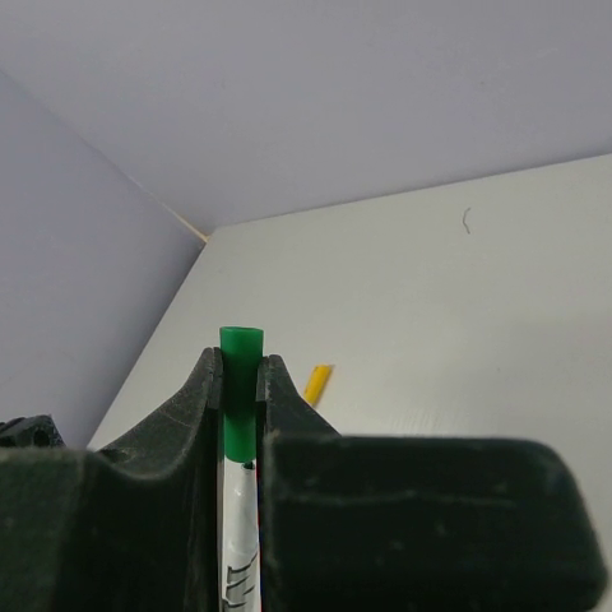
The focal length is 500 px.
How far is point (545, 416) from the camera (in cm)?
33.7
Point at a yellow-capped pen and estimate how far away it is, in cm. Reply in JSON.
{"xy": [320, 372], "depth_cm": 49.4}
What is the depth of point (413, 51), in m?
0.43
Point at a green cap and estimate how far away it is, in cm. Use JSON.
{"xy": [241, 343], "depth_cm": 13.8}
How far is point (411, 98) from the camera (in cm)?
46.9
